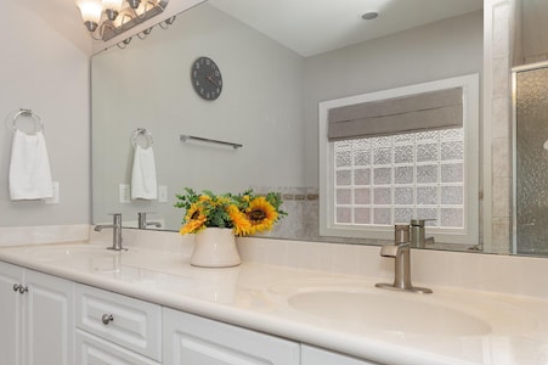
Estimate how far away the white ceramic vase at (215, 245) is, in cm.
136.9
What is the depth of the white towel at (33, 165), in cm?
185.9
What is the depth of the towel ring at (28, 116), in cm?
191.2
